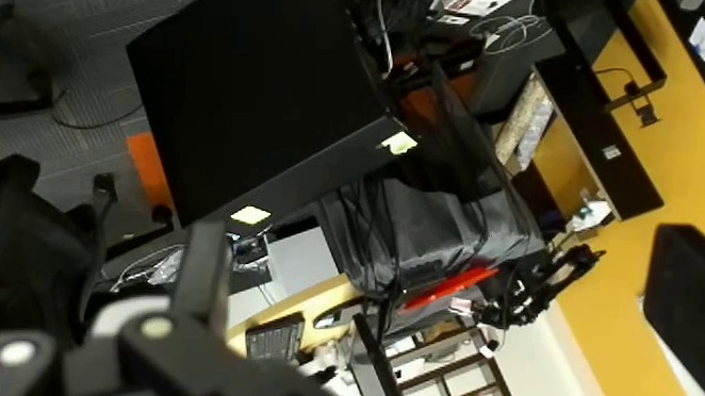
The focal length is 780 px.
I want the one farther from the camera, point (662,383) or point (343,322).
Point (662,383).
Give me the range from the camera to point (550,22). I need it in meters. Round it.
Approx. 2.7 metres.
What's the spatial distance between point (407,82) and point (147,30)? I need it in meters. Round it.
Approx. 1.0 metres.
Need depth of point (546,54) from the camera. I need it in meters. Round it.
Approx. 3.0 metres.
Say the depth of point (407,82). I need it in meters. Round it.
Approx. 2.6 metres.
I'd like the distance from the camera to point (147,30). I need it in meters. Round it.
Approx. 1.9 metres.
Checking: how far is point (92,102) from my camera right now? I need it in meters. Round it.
Approx. 2.1 metres.
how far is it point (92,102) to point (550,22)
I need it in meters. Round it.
Approx. 1.5 metres.
